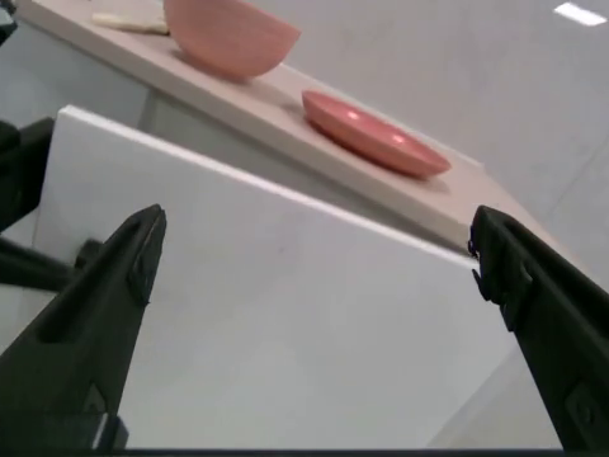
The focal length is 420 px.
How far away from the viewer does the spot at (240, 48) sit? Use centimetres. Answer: 38.4 centimetres
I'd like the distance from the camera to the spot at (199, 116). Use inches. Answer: 13.8 inches
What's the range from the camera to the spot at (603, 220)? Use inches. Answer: 34.1 inches
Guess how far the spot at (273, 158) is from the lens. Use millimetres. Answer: 347 millimetres
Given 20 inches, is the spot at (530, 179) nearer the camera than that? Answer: no
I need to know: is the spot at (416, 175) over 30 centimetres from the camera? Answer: yes
